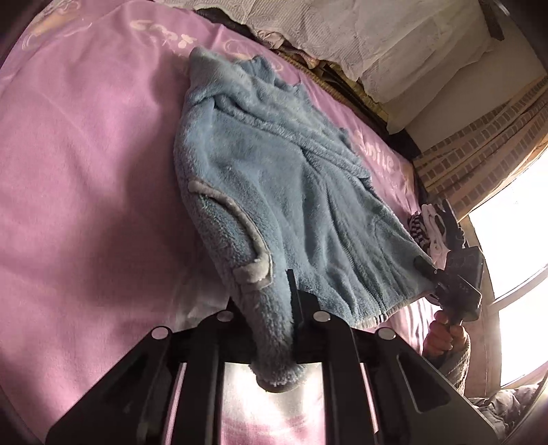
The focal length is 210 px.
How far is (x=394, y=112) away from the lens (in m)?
0.768

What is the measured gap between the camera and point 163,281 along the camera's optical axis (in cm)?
11.4

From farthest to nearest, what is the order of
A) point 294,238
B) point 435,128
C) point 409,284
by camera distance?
point 435,128 → point 409,284 → point 294,238

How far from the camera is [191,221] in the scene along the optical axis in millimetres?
143

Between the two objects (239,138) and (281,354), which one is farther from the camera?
(239,138)

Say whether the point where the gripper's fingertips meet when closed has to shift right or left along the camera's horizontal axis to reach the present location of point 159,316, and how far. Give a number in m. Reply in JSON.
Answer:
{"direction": "left", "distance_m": 0.067}

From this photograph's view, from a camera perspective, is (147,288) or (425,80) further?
(425,80)

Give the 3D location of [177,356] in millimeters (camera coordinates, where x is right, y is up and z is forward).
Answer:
(-38, -52, 65)

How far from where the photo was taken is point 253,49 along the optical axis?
37.4cm

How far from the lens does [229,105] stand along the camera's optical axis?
195 millimetres

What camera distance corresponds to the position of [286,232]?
173 millimetres

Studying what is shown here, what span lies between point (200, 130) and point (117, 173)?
0.078 meters

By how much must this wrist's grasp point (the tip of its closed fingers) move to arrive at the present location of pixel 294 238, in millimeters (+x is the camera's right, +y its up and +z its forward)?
(19, 23, 47)

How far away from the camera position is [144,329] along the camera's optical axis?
9.4 centimetres

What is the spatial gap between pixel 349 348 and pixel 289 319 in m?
0.030

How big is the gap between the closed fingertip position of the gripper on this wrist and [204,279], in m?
0.046

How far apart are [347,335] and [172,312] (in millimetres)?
99

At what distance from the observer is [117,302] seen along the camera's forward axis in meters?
0.089

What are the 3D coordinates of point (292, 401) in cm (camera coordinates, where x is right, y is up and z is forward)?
(1.5, -13.7, 11.9)

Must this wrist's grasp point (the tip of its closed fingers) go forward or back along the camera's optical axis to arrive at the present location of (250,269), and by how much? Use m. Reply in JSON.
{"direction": "back", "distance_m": 0.039}

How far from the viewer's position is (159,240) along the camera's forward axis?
0.122 metres

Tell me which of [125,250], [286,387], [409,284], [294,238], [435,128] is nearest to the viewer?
[286,387]

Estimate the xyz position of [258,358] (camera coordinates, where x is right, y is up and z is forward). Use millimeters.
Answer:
(-6, -57, 76)

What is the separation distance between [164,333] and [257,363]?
4.1 cm

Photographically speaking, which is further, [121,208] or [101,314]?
[121,208]

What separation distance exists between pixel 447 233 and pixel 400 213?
0.156m

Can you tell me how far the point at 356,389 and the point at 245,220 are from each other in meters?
0.091
